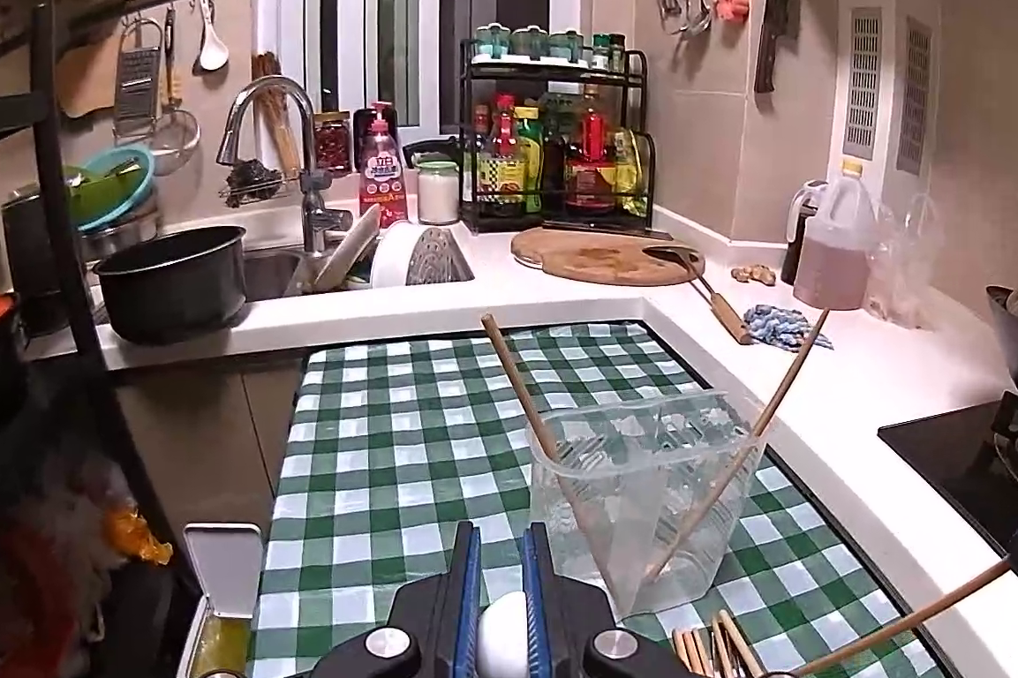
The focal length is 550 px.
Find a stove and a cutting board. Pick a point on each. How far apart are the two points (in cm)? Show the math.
Stove: at (948, 451), depth ≈ 42.5 cm
Cutting board: at (607, 253), depth ≈ 90.1 cm
Gap across the image ≈ 41.9 cm
Depth gap = 90.1 − 42.5 = 47.6 cm
Total distance = √(gap across the image² + depth gap²) = √(41.9² + 47.6²) = 63.4 cm
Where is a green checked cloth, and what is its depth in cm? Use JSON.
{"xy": [397, 463], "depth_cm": 51.5}
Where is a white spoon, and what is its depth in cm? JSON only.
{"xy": [504, 644], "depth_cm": 10.7}
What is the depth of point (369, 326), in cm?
71.6
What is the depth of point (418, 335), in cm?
75.7
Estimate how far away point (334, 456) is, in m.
0.523
